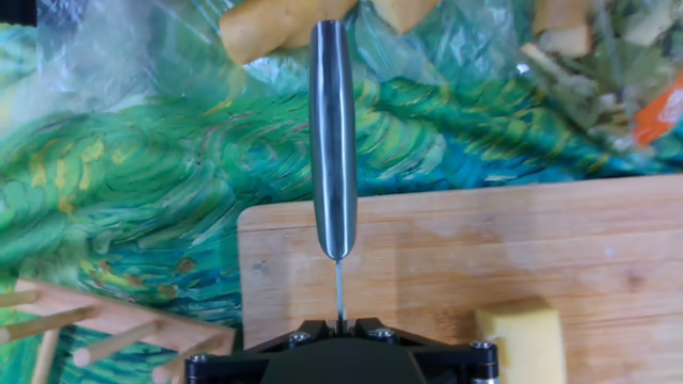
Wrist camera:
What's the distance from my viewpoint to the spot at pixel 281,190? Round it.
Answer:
Close to 35 cm.
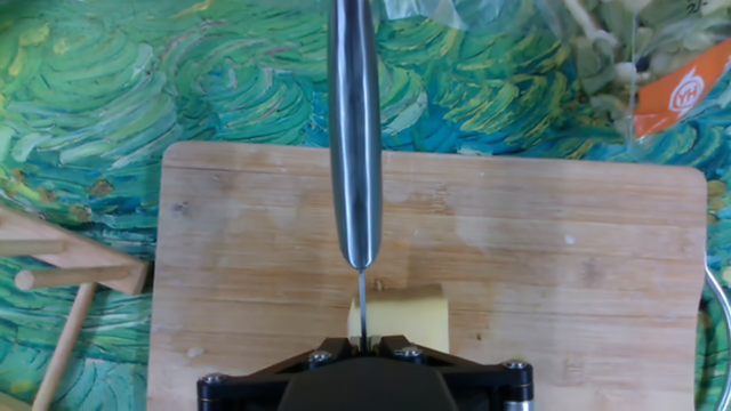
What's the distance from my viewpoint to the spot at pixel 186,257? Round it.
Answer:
Close to 31 cm.
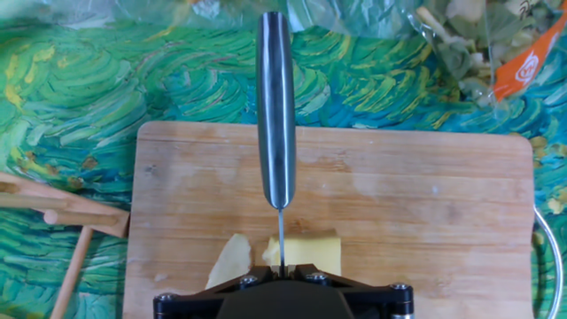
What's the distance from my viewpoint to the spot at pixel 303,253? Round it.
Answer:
Close to 31 cm.
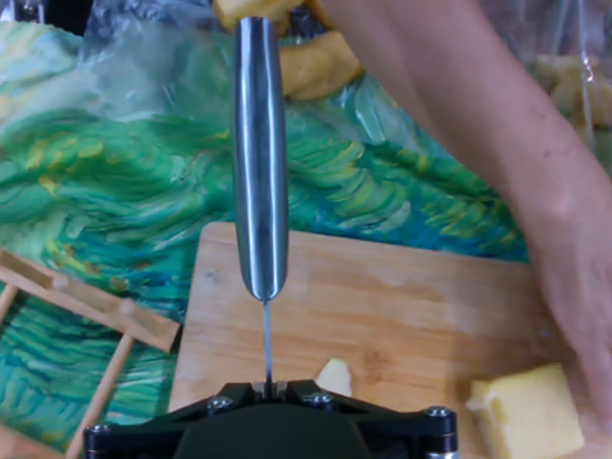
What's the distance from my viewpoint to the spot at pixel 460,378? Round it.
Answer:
Close to 41 cm.
